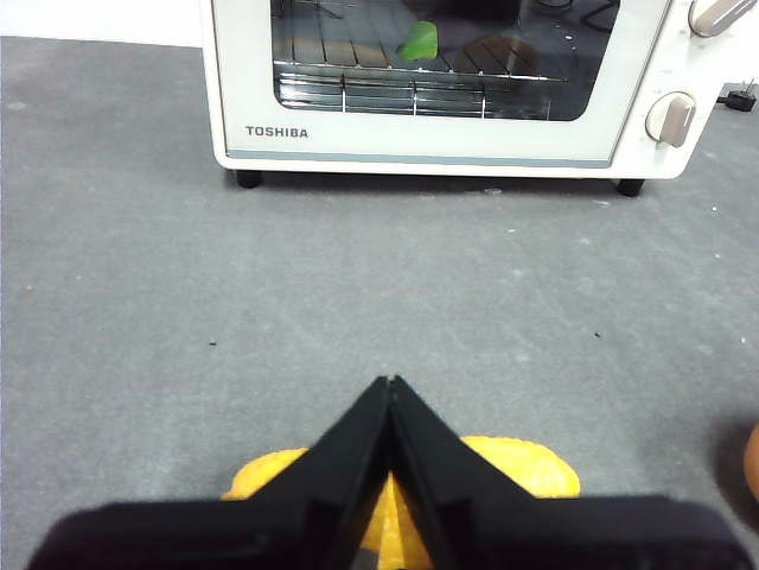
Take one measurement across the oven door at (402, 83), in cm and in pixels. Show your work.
Actual size ≈ 28.7 cm
Edge pixels: (219, 83), (637, 83)
Apparent size = 637 - 219 = 418 px
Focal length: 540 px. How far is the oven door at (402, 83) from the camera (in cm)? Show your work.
Depth = focal length · actual size / apparent size = 540 · 28.7 / 418 = 37.1 cm
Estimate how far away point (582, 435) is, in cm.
26.3
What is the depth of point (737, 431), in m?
0.27
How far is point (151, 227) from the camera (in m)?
0.36
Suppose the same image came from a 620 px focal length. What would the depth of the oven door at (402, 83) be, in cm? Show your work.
Depth = focal length · actual size / apparent size = 620 · 28.7 / 418 = 42.6 cm
